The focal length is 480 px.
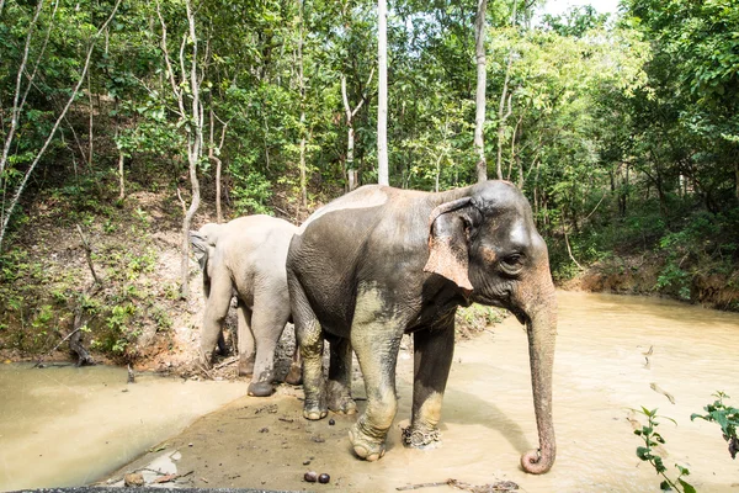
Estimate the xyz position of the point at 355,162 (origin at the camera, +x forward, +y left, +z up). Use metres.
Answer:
(13.23, 0.39, 2.34)

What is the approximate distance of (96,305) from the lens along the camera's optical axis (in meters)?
7.44

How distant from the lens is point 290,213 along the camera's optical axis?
14367 millimetres

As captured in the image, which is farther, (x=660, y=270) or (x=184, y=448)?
(x=660, y=270)

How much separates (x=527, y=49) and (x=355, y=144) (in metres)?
5.45

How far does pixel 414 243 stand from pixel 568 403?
9.92 ft

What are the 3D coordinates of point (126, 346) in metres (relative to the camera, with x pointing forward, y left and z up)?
(6.98, 3.57, -1.47)

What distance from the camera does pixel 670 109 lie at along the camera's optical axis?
15789 mm

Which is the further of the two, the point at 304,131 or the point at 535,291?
the point at 304,131

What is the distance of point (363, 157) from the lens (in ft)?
47.0

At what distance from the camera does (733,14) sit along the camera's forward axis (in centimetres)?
958

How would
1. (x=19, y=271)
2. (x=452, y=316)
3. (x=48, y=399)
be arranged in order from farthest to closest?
(x=19, y=271)
(x=48, y=399)
(x=452, y=316)

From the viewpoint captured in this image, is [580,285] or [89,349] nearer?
[89,349]

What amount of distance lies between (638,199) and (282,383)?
2213 centimetres

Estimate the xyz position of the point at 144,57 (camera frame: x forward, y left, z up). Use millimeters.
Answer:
(10438, 4923, 4141)

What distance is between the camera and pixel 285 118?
1127 cm

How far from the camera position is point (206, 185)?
13.6 meters

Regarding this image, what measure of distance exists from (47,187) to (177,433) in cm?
889

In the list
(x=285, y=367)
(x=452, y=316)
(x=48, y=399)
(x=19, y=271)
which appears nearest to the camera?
(x=452, y=316)

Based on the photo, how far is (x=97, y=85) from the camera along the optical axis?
11406 mm

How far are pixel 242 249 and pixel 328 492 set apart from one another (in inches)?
135

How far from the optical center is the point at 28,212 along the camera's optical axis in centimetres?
987

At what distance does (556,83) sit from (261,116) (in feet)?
26.4
